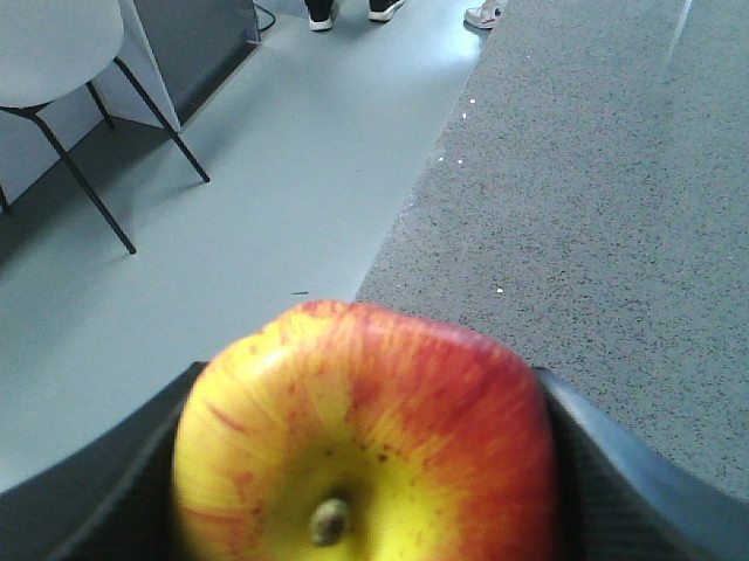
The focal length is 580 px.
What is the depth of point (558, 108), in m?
0.745
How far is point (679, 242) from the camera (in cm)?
59.1
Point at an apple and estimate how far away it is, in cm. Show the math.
Position in the image: (357, 431)
Edges: (178, 430), (550, 430)
Span in the image = 550 − 178 = 372 px
Actual span ≈ 5.9 cm
Distance = focal length × actual span / span in the image = 580 × 5.9 / 372 = 9.2 cm
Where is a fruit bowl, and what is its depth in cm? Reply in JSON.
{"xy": [97, 507], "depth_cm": 7.1}
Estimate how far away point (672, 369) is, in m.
0.501
